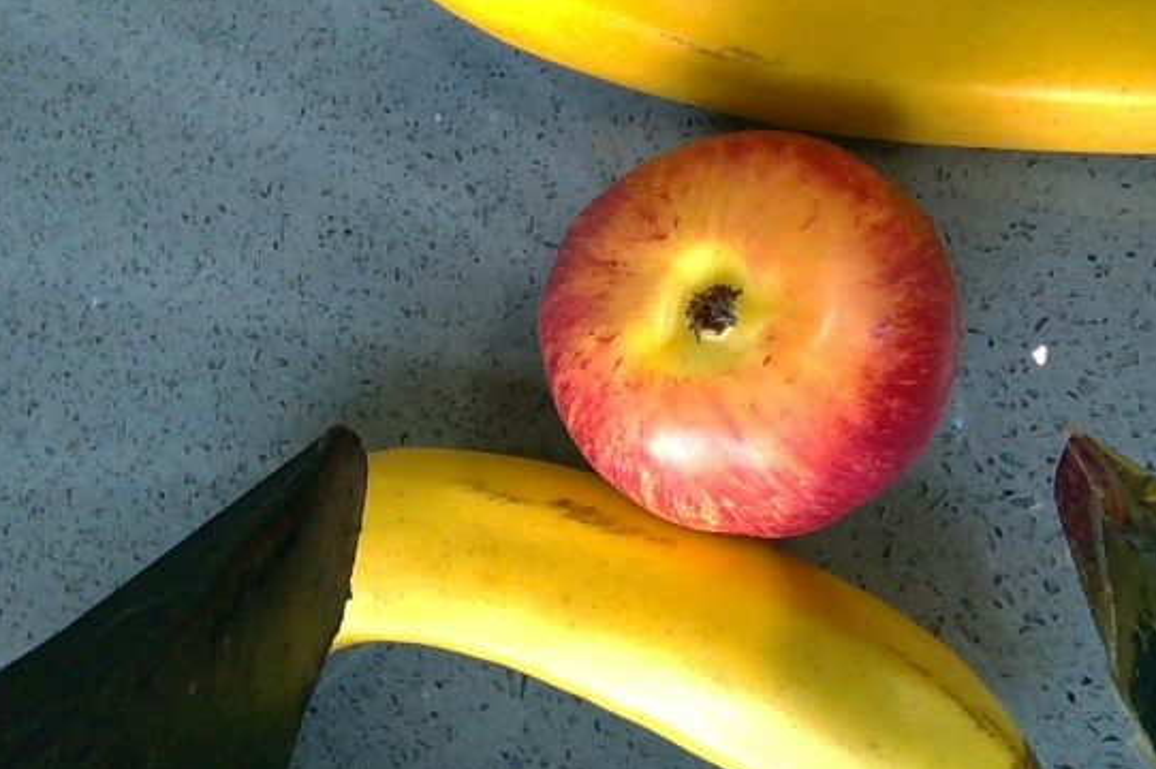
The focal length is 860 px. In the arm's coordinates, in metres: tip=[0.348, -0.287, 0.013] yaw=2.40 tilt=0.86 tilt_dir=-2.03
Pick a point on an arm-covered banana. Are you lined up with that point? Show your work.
Arm-covered banana: pixel (648, 599)
Spot straight below the gripper: (731, 473)
Error right in the image: about -0.019 m
Error up in the image: about -0.019 m
Image right, in the arm's axes = (cos(yaw), sin(yaw)) = (cos(2.40), sin(2.40)) = (-0.737, 0.675)
Image up, in the arm's axes = (-sin(yaw), cos(yaw)) = (-0.675, -0.737)
Move = error right * image right + error up * image up = -0.019 * (-0.737, 0.675) + (-0.019) * (-0.675, -0.737) = (0.027, 0.001) m
Target = tip + move = (0.348, -0.287) + (0.027, 0.001) = (0.375, -0.286) m
Distance to move = sqrt(0.027^2 + 0.001^2) = 0.027 m
Lined up (within 0.02 m)? 0.027 >= 0.02, so no
